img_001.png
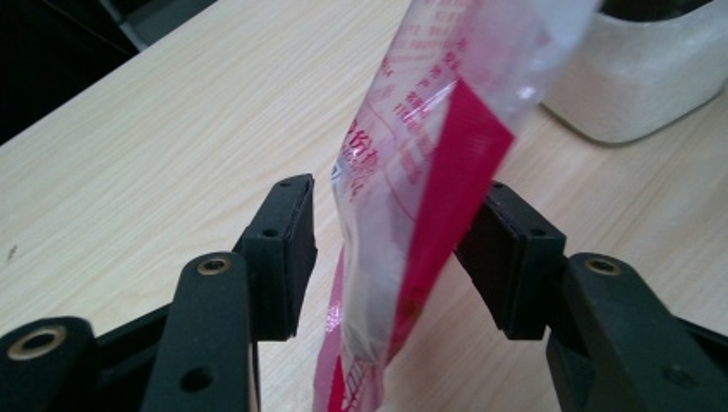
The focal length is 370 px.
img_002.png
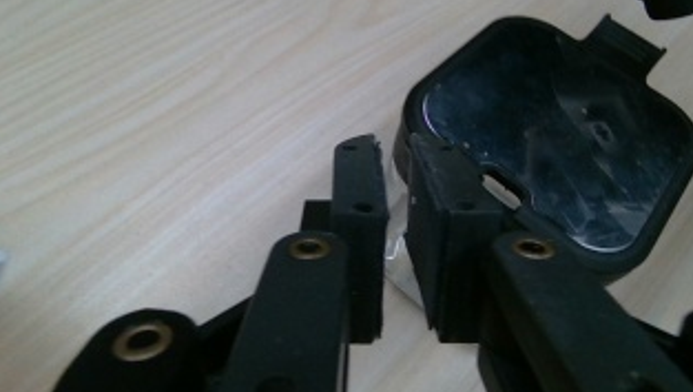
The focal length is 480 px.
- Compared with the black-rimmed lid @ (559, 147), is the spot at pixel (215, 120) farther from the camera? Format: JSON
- {"value": true}
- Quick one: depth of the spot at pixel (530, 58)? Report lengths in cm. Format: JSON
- {"value_cm": 14.3}
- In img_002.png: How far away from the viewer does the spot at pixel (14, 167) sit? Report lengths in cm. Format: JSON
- {"value_cm": 20.4}
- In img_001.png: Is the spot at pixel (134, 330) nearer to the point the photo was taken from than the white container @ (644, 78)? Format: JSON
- {"value": true}
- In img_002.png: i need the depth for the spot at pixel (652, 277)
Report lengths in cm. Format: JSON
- {"value_cm": 21.2}
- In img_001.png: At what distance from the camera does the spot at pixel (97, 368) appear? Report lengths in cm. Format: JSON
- {"value_cm": 6.1}
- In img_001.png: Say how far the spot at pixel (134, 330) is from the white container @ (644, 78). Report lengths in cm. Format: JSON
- {"value_cm": 19.1}
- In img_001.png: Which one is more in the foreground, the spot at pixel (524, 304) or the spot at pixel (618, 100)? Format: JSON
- {"value": "spot at pixel (524, 304)"}
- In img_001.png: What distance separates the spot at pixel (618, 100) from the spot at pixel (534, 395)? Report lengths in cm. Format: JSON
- {"value_cm": 12.7}
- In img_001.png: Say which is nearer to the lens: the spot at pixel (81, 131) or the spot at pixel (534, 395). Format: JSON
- {"value": "spot at pixel (534, 395)"}
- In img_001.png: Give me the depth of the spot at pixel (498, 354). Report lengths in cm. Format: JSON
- {"value_cm": 14.6}
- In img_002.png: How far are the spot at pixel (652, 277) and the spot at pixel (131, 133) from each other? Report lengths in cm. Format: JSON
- {"value_cm": 24.3}
